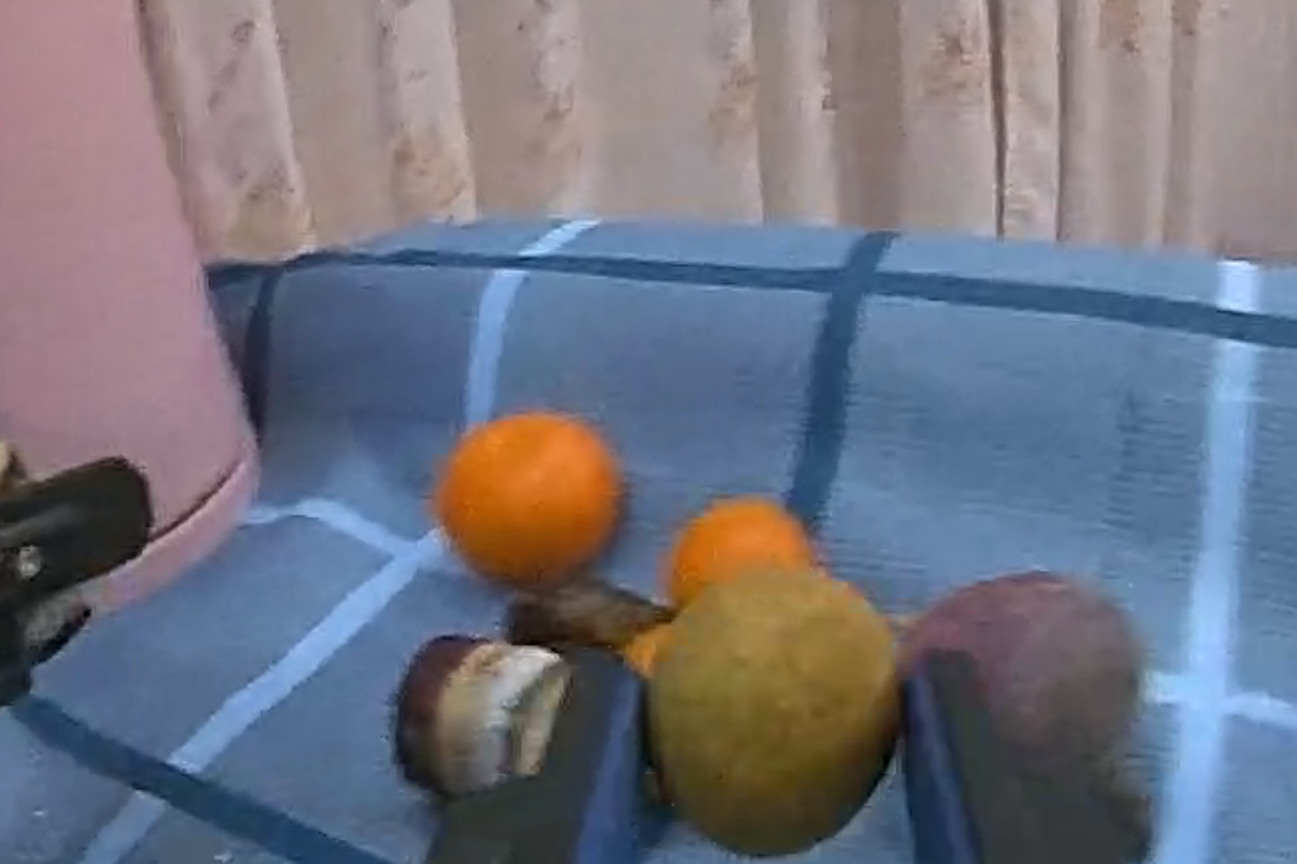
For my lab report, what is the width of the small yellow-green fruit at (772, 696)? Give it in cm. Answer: 2.3cm
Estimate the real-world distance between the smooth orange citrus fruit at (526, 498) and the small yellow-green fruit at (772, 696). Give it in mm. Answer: 206mm
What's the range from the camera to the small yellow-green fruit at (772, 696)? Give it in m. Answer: 0.110m
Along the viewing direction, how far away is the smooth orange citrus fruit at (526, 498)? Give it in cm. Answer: 30.7cm
